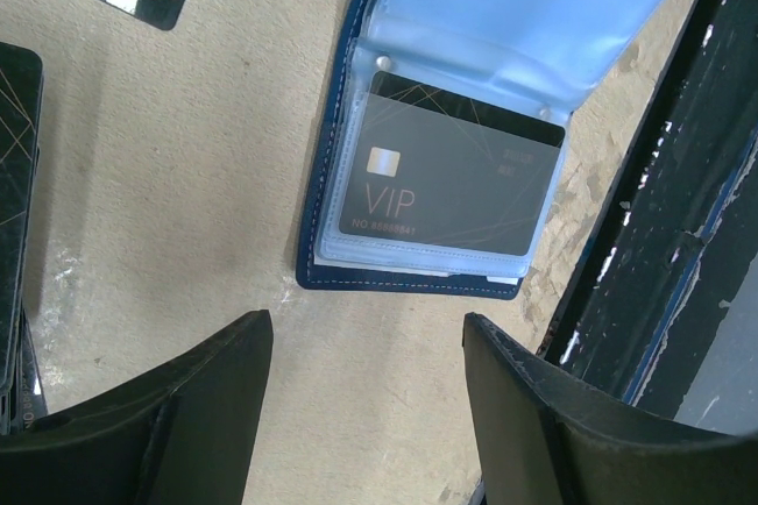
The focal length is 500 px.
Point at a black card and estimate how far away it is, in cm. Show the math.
Location: (454, 155)
Opposite edges: (430, 243), (471, 99)
Size in pixels = sqrt((471 - 430)^2 + (243 - 99)^2) = 150 px
True size: about 5.3 cm
Depth = focal length * true size / size in pixels = 500 * 5.3 / 150 = 17.7 cm
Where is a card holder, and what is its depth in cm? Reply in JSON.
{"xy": [481, 44], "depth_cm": 16.8}
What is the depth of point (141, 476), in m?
0.069
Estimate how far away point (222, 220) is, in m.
0.163
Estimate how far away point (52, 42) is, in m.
0.130
